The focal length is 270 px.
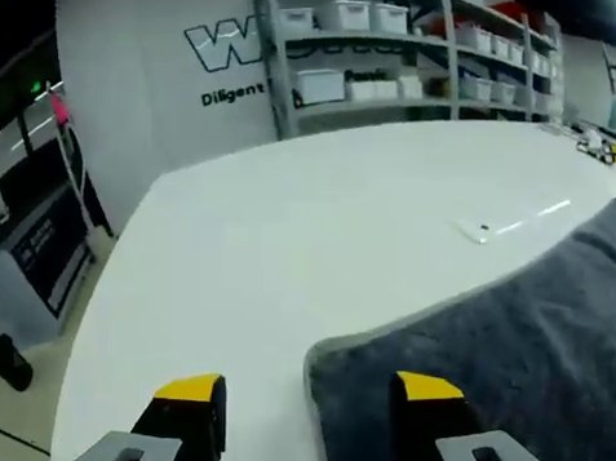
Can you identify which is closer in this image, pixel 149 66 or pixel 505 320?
pixel 505 320

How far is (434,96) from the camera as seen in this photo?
2.286 meters

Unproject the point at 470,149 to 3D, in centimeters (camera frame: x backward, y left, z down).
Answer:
(-55.8, -38.9, -20.5)

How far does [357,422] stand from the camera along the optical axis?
121 millimetres

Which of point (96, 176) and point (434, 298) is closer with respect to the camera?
point (434, 298)

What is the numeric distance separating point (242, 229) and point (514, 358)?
1.058ft

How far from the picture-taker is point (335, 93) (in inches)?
78.57

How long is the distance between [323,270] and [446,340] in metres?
0.129

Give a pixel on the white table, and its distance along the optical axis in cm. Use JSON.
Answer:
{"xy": [313, 231], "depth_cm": 31.5}

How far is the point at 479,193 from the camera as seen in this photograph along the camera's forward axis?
0.358m

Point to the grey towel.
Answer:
(532, 360)

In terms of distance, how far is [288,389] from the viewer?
155 millimetres

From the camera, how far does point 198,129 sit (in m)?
2.094

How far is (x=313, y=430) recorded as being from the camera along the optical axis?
0.420ft

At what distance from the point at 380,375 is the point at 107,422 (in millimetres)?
205

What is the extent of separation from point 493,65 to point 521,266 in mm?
4051

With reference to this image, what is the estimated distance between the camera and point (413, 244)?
269 millimetres

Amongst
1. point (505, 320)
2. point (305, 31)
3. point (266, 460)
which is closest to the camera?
point (266, 460)

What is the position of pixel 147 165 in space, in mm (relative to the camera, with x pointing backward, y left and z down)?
(-1937, 1303, -559)
